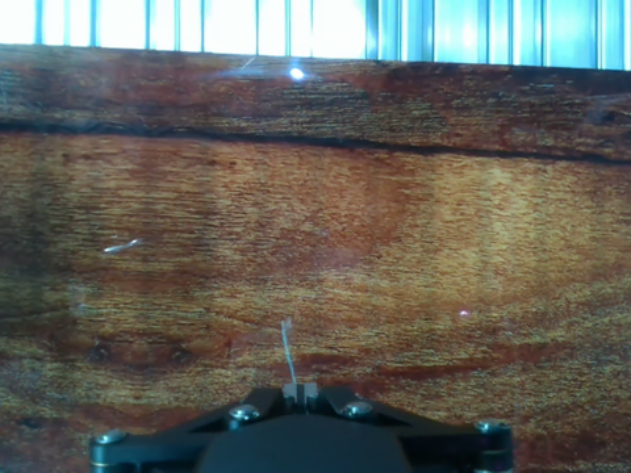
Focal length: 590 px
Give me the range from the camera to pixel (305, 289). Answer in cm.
41.8 centimeters.
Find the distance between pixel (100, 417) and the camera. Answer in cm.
41.7 centimeters.
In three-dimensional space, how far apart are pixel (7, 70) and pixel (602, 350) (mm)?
461 millimeters.
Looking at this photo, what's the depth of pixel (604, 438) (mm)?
419 millimeters.
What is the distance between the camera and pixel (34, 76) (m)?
0.417 meters.
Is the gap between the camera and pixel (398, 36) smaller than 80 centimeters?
Yes.
